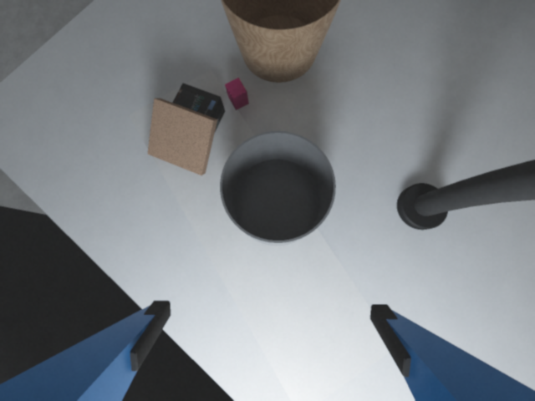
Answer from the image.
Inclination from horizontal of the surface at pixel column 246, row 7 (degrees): 81
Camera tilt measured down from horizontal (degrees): 78
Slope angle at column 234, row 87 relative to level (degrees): 0
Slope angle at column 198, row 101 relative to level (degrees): 0
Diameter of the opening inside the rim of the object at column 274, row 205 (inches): 6.9
